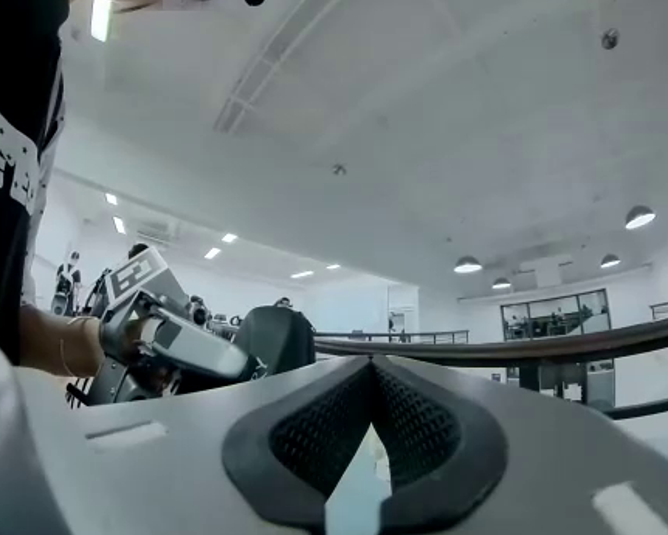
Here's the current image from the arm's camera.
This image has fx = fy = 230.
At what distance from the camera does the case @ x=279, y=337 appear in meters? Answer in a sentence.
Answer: I'd estimate 0.18m.
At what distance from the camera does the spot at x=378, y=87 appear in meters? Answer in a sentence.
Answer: I'd estimate 2.23m.
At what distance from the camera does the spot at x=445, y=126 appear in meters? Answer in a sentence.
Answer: I'd estimate 2.58m.
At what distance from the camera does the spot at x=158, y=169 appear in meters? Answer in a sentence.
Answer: I'd estimate 2.84m.
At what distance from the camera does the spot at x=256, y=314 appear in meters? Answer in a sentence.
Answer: I'd estimate 0.21m.
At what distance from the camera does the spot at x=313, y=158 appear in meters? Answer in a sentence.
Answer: I'd estimate 3.54m.
